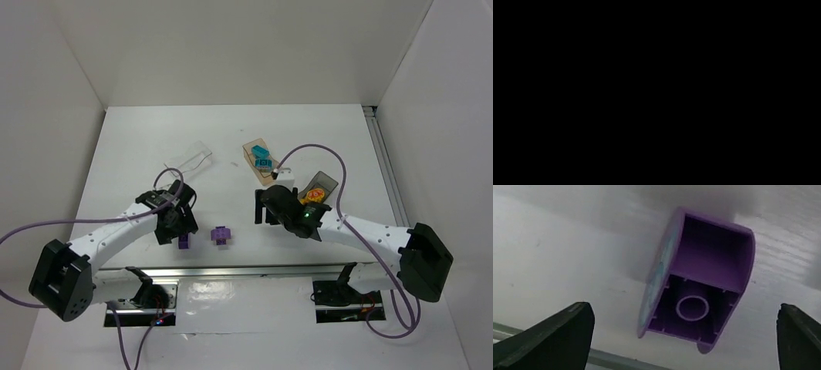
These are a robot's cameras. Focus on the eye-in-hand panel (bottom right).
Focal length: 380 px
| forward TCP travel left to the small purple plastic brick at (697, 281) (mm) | 11 |
